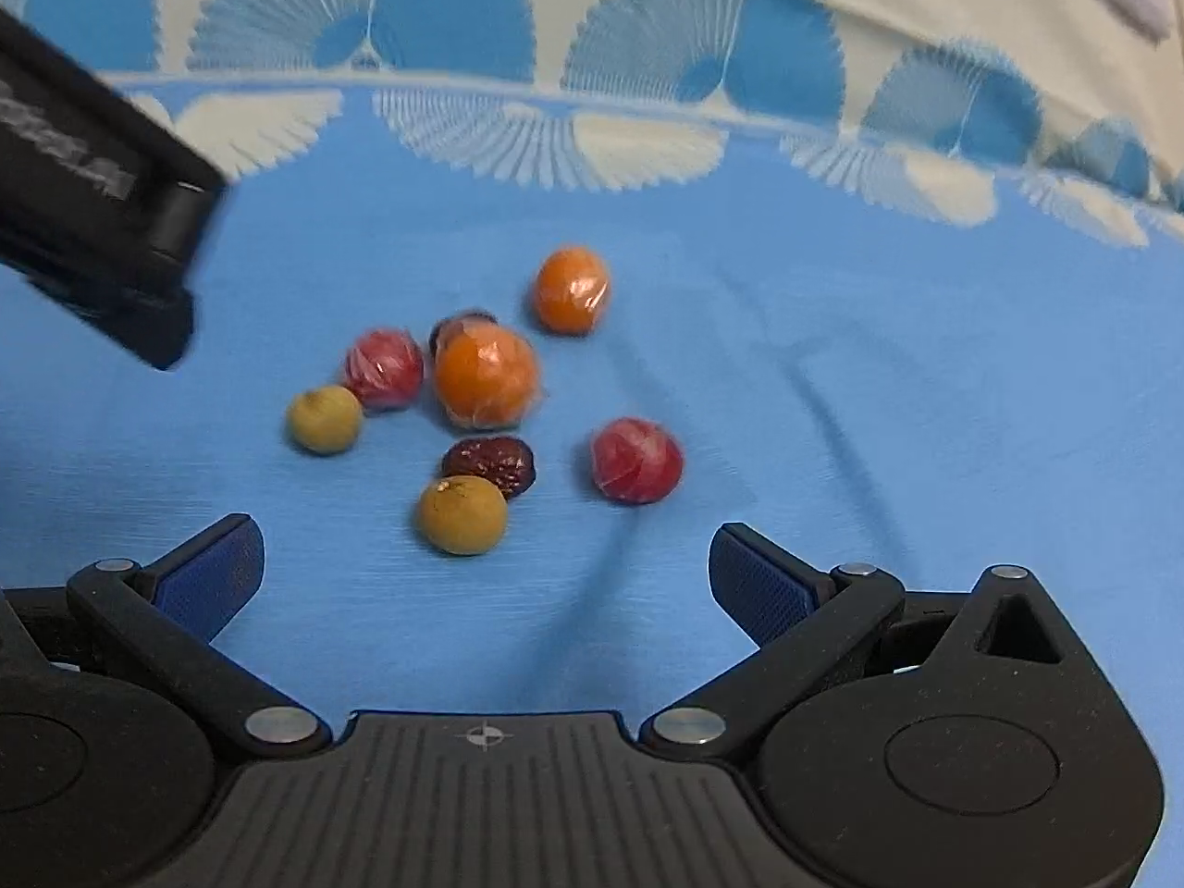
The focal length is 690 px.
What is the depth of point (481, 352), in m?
0.250
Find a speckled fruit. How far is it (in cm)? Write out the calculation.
Position in the image: (459, 511)
Opposite edges: (416, 515), (507, 515)
Size in the image = 507 - 416 = 91 px
Actual size ≈ 2.9 cm
Distance = focal length × actual size / size in the image = 690 × 2.9 / 91 = 22.0 cm
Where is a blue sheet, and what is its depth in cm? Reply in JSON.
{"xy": [937, 403], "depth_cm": 28.4}
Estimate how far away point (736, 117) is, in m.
0.555
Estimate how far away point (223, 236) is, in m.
0.363
